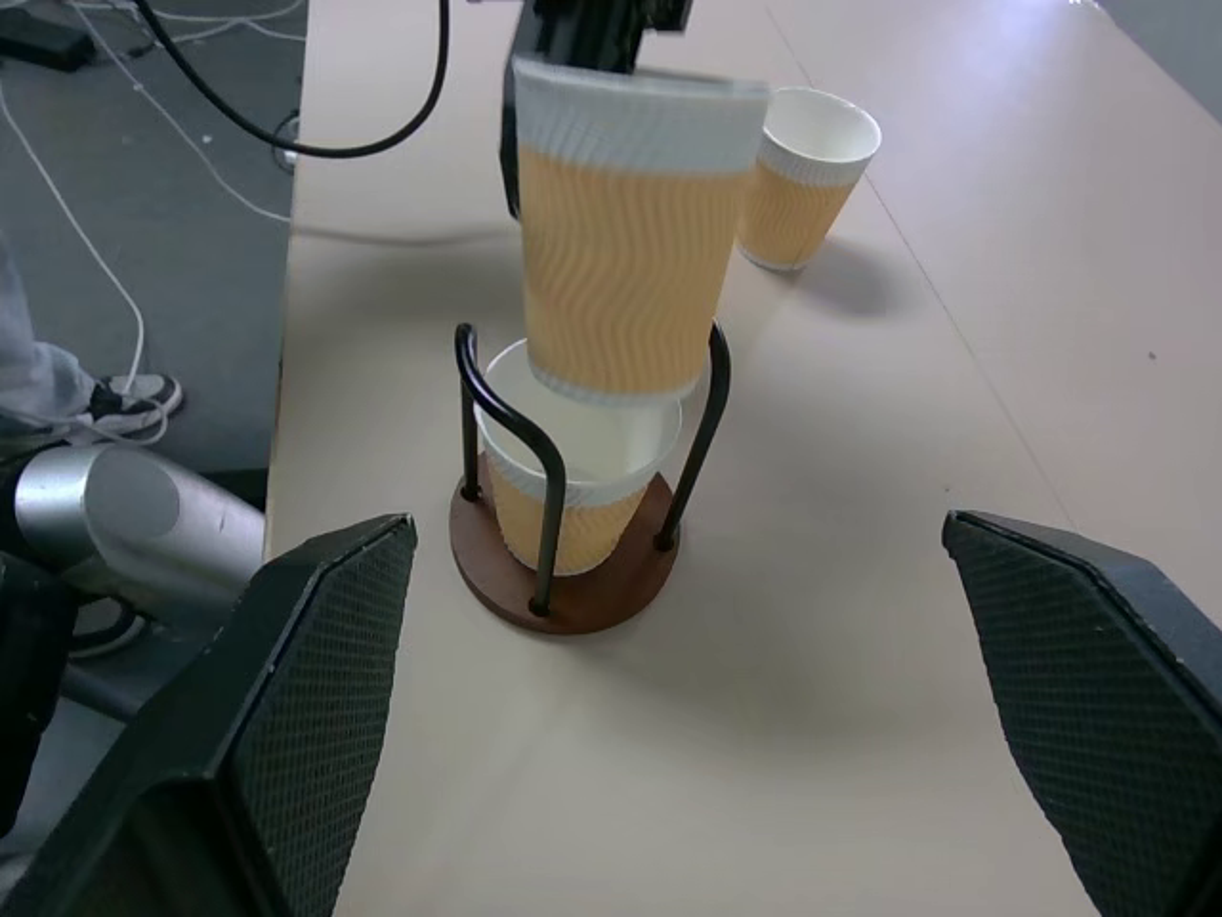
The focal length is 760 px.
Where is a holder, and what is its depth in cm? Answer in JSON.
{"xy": [583, 602], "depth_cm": 31.5}
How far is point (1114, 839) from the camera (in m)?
0.070
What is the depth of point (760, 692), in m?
0.313
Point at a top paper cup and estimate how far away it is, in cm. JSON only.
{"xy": [634, 163], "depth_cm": 17.4}
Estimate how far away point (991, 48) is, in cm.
69.9
